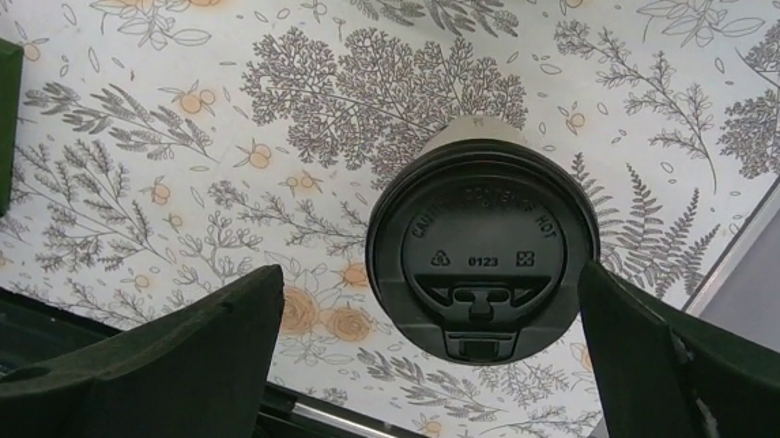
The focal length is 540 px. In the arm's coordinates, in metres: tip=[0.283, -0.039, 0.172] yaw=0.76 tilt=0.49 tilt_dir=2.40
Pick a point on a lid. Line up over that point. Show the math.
Lid: at (482, 241)
Going straight down, the gripper lands at: (437, 214)
Offset right in the picture ≈ 0.017 m
Offset up in the picture ≈ -0.010 m
Picture right, in the arm's axes = (cos(yaw), sin(yaw)) = (cos(0.76), sin(0.76)) = (0.725, 0.689)
Picture up, in the arm's axes = (-sin(yaw), cos(yaw)) = (-0.689, 0.725)
Move = offset right × picture right + offset up × picture up = 0.017 × (0.725, 0.689) + (-0.010) × (-0.689, 0.725) = (0.019, 0.004) m
Target = tip + move = (0.283, -0.039) + (0.019, 0.004) = (0.302, -0.035) m
Distance to move = √(0.019² + 0.004²) = 0.019 m
Lined up already (within 0.02 m)? 0.019 < 0.02, so yes
